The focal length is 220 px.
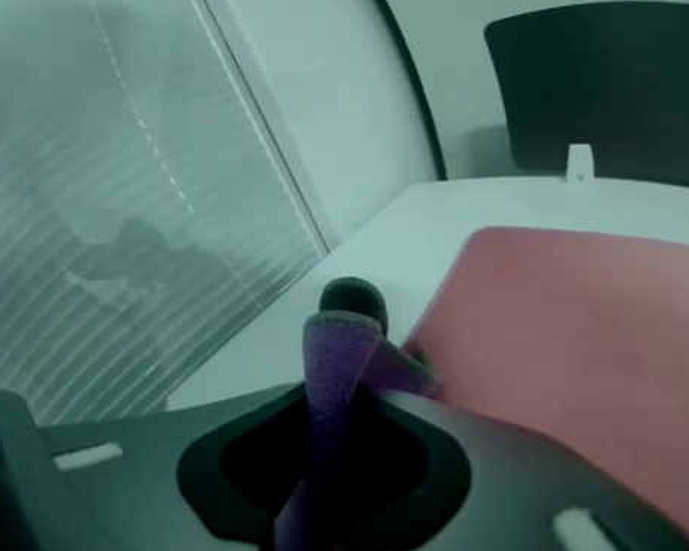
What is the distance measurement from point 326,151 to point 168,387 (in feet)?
1.553

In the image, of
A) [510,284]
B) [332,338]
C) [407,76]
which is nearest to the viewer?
[332,338]

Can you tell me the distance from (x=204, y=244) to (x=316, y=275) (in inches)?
6.86

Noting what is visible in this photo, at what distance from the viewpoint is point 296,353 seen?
24.4 cm

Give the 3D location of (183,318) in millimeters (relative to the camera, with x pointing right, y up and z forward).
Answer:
(-236, -64, 284)

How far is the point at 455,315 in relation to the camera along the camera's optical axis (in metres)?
0.196

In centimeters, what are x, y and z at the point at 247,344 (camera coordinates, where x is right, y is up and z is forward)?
(-13.0, -9.3, 28.2)

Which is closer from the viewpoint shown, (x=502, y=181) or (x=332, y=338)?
(x=332, y=338)

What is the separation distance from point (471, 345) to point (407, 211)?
297mm

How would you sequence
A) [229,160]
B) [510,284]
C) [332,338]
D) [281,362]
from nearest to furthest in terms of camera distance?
[332,338] → [510,284] → [281,362] → [229,160]

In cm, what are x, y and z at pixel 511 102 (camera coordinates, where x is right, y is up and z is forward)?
(26.2, 26.8, 25.7)

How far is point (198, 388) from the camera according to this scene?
9.75 inches

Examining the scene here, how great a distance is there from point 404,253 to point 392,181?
281 millimetres

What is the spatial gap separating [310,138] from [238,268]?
24.7 cm

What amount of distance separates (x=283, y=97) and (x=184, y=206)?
0.228m

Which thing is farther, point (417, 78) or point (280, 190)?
point (417, 78)

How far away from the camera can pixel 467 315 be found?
0.626 ft

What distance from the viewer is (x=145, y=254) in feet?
0.784

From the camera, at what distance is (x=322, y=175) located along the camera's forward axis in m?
0.374

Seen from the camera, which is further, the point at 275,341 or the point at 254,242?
the point at 254,242

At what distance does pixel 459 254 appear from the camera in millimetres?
253

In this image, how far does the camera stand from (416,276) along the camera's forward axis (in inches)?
10.38

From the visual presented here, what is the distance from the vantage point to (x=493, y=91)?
383 mm
